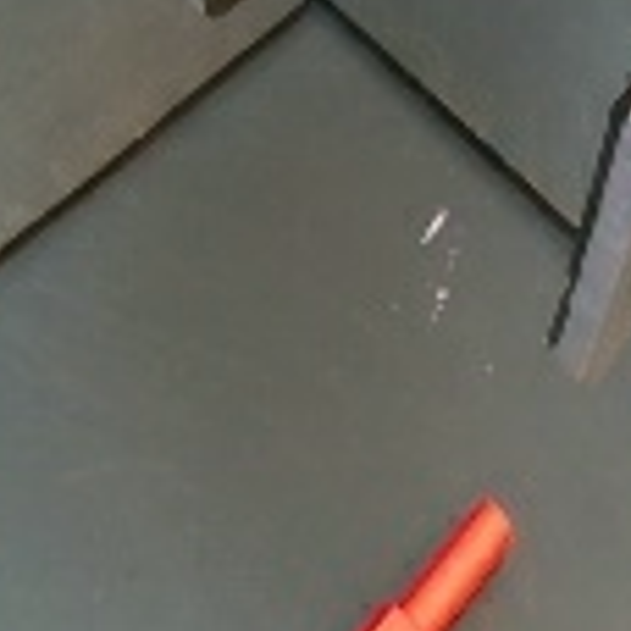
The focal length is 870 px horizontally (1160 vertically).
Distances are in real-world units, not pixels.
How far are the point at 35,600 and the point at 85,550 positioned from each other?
20 mm

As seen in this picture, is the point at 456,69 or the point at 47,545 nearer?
the point at 47,545

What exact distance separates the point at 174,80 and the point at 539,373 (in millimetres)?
191

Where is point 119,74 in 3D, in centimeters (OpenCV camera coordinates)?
(-8.7, -8.0, 38.5)

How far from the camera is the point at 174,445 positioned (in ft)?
1.078

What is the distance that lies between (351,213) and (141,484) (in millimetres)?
126

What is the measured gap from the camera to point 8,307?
35.9cm

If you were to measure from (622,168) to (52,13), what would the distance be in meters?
0.307

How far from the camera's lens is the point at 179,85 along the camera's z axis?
1.316 ft

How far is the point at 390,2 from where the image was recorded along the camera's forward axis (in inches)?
16.30

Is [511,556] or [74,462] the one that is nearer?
[511,556]

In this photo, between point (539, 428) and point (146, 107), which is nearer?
point (539, 428)

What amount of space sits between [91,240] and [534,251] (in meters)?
0.189

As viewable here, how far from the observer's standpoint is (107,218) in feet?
1.247

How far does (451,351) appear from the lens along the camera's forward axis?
0.345 m

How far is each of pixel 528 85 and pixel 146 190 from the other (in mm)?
172

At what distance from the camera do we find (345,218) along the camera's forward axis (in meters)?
0.378

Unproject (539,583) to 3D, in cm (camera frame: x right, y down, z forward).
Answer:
(7.8, 7.0, 30.1)

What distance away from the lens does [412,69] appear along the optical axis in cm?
40.8

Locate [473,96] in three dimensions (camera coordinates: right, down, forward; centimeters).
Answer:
(7.2, -7.4, 39.0)

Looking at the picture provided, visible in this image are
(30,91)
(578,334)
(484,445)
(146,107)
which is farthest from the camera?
(146,107)

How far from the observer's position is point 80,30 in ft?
1.227

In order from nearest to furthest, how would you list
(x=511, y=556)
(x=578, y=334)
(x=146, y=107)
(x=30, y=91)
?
(x=578, y=334)
(x=511, y=556)
(x=30, y=91)
(x=146, y=107)
